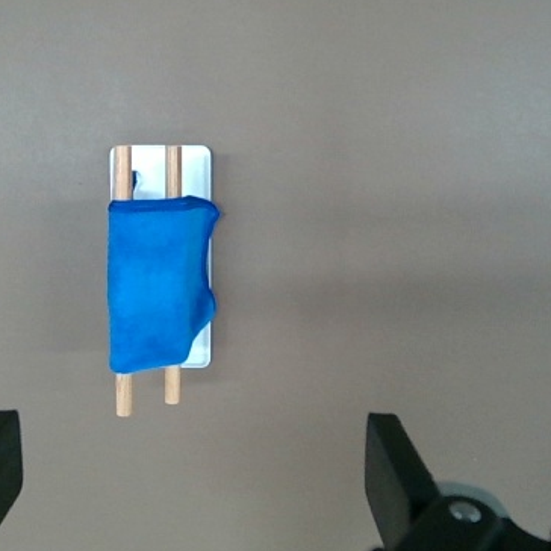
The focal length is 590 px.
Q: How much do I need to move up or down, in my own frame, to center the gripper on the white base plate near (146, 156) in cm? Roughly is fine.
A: 10 up
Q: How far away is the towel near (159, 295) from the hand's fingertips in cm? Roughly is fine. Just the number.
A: 36
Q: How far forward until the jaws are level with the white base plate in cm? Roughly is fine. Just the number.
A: 43
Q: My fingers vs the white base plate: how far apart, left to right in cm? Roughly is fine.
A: 7 to the left
